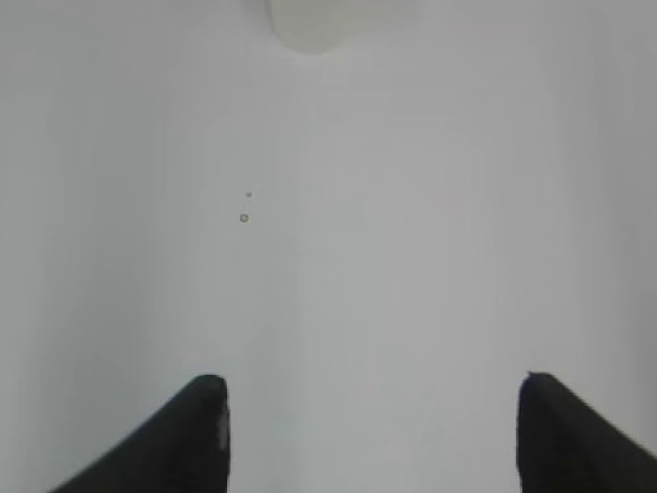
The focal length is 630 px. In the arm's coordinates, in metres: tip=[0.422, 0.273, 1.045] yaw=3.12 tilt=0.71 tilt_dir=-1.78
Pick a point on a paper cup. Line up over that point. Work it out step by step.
Paper cup: at (308, 7)
Where the gripper would land: (292, 455)
Gap right in the image ≈ -0.005 m (as if seen from straight overhead; perspective puts the point's pixel right of the landing spot)
Gap up in the image ≈ 0.281 m
Image right, in the arm's axes = (cos(yaw), sin(yaw)) = (cos(3.12), sin(3.12)) = (-1.000, 0.022)
Image up, in the arm's axes = (-sin(yaw), cos(yaw)) = (-0.022, -1.000)
Move = gap right * image right + gap up * image up = -0.005 * (-1.000, 0.022) + 0.281 * (-0.022, -1.000) = (-0.001, -0.281) m
New position = tip + move = (0.422, 0.273) + (-0.001, -0.281) = (0.421, -0.008) m
Length of the move = sqrt((-0.001)^2 + (-0.281)^2) = 0.281 m
Lined up before moving (within 0.02 m)? 0.281 >= 0.02, so no
